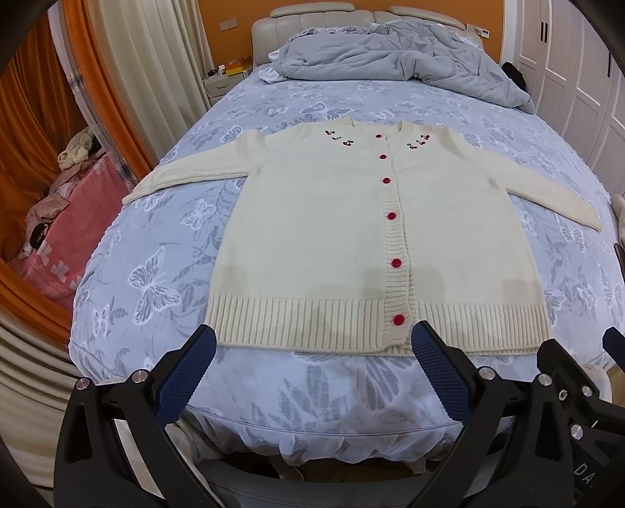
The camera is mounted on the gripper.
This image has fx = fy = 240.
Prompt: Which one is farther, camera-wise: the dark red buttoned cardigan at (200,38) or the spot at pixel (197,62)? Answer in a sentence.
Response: I don't see any dark red buttoned cardigan in this image.

Prompt: Point to the cream knit cardigan.
Response: (312,235)

Prompt: Point to the bed, then give the depth in cm.
Response: (156,254), 36 cm

Prompt: I'm wondering how far the spot at pixel (239,436) is from the spot at pixel (193,219). No need to be exact. Answer in a sentence.
Response: From the spot at pixel (193,219) to the spot at pixel (239,436) it is 36 cm.

